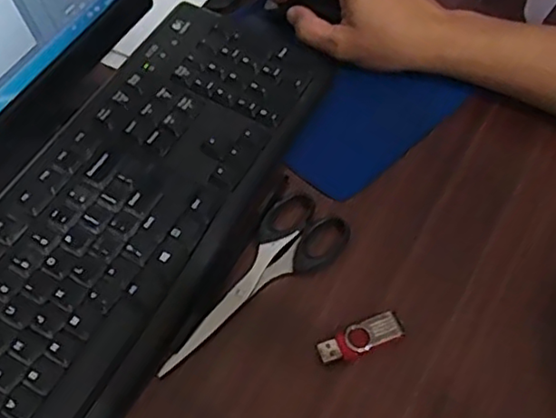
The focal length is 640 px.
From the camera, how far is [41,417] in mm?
363

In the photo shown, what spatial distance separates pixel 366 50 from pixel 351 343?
0.237 meters

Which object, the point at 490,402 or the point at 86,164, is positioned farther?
the point at 86,164

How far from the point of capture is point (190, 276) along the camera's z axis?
1.358ft

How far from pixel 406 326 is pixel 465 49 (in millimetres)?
219

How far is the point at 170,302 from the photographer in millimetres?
404

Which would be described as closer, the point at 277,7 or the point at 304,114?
the point at 304,114

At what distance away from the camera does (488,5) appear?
577 millimetres

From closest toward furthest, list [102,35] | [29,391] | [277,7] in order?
[29,391]
[102,35]
[277,7]

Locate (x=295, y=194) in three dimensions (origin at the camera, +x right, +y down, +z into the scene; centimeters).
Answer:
(1.2, -1.0, 45.7)

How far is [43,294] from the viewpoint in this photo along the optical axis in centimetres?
40.0

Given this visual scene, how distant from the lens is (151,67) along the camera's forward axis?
0.501 m

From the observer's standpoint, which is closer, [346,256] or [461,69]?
[346,256]

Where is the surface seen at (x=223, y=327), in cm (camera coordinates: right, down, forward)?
(-3.4, 7.5, 40.3)

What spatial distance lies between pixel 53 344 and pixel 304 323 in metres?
0.152

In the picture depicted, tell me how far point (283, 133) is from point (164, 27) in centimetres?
14.4

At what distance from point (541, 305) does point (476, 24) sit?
218mm

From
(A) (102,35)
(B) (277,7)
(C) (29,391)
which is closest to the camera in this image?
(C) (29,391)

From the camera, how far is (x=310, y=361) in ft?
1.256

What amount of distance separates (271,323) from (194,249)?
72mm

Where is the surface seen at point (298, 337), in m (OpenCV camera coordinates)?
(0.013, 0.079, 0.391)

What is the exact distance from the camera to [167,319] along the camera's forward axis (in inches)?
15.75

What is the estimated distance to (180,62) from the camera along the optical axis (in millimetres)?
503
